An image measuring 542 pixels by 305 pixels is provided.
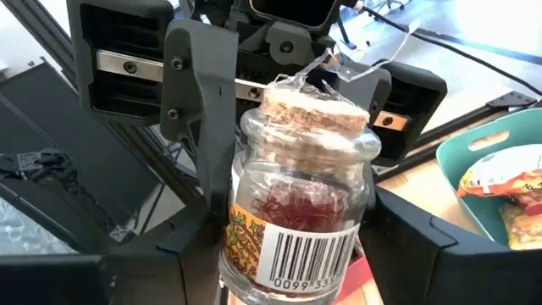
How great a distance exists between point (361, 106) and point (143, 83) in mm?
110

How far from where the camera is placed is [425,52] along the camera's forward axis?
2812 millimetres

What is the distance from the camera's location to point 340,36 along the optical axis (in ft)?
14.239

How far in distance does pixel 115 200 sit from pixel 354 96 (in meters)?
3.259

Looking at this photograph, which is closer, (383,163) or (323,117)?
(323,117)

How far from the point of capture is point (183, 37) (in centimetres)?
11.2

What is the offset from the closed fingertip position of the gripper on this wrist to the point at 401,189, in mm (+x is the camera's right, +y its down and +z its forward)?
(268, 63, 470)

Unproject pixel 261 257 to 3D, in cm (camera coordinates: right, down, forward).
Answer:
(-0.2, 2.7, 7.0)

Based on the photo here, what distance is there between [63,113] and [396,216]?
11.005 feet

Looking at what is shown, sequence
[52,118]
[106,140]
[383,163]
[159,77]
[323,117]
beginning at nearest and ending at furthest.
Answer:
[323,117] < [159,77] < [383,163] < [52,118] < [106,140]

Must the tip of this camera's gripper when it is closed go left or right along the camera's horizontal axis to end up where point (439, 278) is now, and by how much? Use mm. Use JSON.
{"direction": "right", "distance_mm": 26}

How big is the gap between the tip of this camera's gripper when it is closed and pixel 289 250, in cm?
4.2

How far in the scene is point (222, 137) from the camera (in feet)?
0.299

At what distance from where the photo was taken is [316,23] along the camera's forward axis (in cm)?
15.0

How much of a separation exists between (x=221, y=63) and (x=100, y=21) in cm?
6.5

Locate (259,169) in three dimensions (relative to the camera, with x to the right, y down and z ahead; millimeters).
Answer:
(-2, 5, 70)

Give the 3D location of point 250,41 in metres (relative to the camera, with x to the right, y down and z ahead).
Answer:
(-0.010, -0.056, 0.143)

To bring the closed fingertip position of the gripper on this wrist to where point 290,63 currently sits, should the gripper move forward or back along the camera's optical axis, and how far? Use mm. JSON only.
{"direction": "forward", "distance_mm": 36}

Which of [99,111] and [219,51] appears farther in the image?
[99,111]

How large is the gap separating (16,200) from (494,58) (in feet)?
13.014

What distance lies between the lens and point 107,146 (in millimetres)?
2963

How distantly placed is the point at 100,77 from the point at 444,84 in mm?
177

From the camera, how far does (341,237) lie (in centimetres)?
7.1

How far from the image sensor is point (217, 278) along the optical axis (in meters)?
0.085

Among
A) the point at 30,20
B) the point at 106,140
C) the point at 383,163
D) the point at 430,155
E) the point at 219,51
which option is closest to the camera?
the point at 219,51

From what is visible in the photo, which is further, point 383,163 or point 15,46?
point 15,46

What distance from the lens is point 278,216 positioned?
67 mm
